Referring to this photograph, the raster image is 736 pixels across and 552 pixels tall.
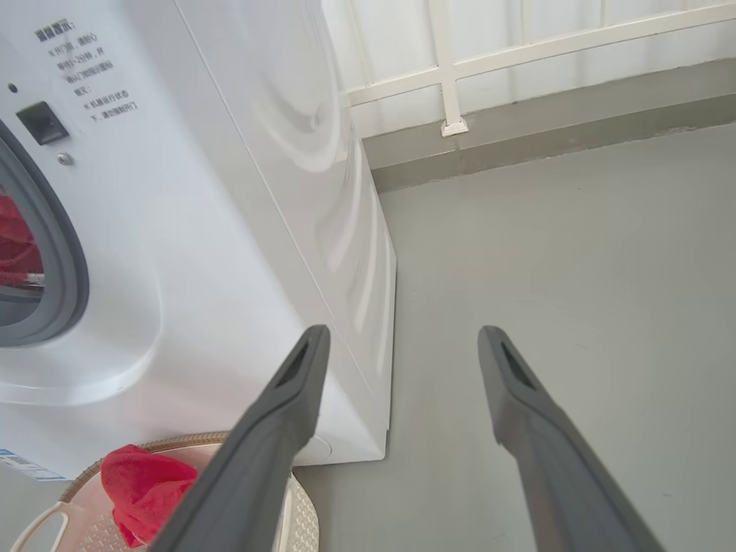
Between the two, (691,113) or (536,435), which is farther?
(691,113)

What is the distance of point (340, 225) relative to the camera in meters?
0.485

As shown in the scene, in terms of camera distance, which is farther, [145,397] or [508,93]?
[508,93]

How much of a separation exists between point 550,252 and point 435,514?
568 millimetres

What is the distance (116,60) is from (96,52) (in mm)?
11

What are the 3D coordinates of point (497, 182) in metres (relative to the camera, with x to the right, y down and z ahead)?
(0.375, -0.267, 1.080)

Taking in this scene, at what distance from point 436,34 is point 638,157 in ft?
2.084

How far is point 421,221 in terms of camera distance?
102.4cm

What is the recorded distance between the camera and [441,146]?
114.7cm

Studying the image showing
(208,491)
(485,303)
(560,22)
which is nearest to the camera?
(208,491)

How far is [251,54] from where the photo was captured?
0.330 metres

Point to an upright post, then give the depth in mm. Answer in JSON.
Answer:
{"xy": [438, 47], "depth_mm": 1065}

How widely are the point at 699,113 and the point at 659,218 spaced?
486 mm

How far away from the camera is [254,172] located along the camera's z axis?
0.300 metres

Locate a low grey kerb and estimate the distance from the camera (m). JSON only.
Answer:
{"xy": [592, 106], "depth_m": 1.083}

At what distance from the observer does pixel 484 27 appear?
1.070m

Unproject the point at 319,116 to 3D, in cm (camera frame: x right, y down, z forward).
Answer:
(-5.8, -19.5, 48.4)

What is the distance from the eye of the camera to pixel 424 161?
113.3 centimetres

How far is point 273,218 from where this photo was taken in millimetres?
317

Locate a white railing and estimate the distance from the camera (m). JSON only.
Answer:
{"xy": [592, 41], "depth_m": 1.042}
